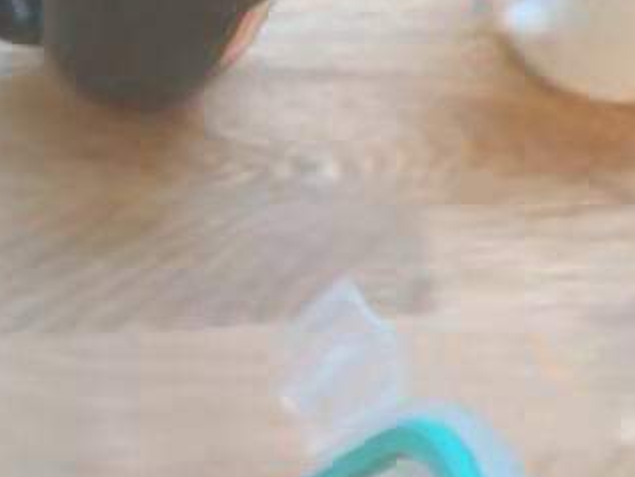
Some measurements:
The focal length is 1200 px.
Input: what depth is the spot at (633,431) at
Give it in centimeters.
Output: The camera is 40.4 centimeters from the spot at (633,431).
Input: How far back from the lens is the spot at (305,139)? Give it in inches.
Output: Close to 16.6 inches.
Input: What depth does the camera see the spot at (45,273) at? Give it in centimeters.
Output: Roughly 37.3 centimeters.
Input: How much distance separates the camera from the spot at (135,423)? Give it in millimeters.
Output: Close to 360 millimeters.
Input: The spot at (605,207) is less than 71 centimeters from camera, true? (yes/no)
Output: yes
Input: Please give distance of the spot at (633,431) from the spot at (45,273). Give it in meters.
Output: About 0.200 meters, straight-line.
